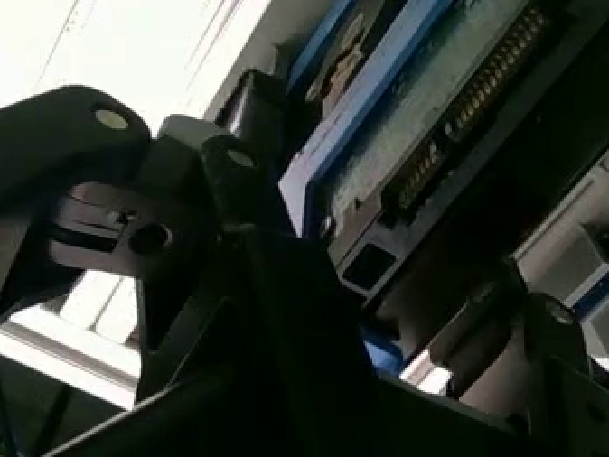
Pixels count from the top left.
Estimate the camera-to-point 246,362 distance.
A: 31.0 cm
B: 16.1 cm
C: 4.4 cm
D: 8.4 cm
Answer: D
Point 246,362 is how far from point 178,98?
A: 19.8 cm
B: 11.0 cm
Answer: A
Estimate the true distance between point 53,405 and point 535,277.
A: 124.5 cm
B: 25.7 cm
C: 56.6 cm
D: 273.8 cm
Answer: A
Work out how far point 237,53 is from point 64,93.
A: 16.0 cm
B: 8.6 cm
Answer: A
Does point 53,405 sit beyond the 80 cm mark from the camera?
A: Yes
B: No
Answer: A
